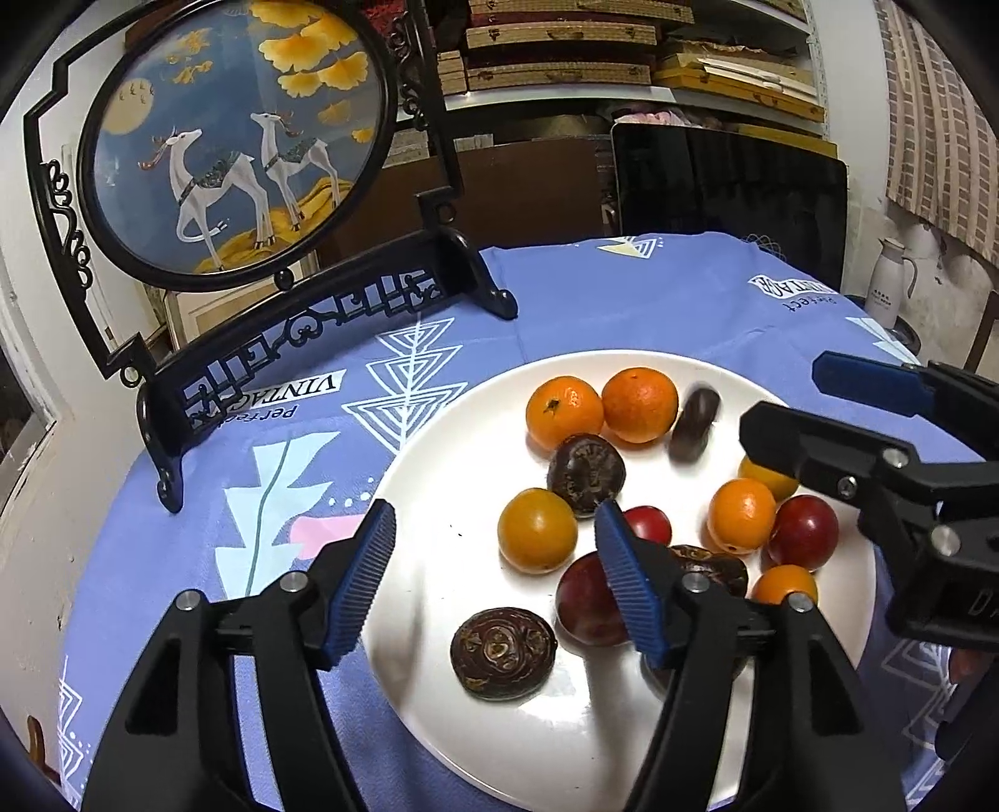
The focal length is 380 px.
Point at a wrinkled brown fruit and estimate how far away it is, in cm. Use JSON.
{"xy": [585, 475], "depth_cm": 17.5}
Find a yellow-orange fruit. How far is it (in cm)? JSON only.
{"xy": [537, 530], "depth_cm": 15.2}
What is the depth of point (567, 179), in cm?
90.9
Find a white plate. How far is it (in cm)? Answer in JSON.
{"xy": [449, 437], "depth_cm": 21.8}
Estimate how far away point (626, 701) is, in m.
0.12
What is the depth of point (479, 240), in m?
1.01
